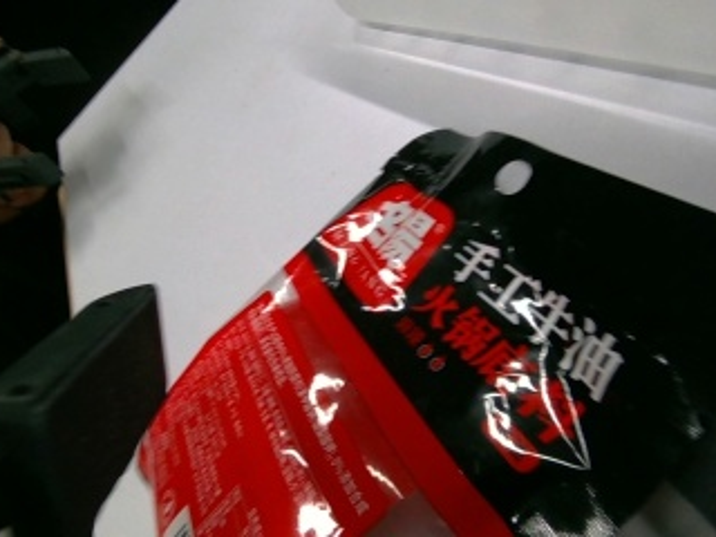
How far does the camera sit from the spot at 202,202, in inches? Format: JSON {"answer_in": 9.5}
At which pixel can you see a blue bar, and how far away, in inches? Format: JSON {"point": null, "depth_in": null}
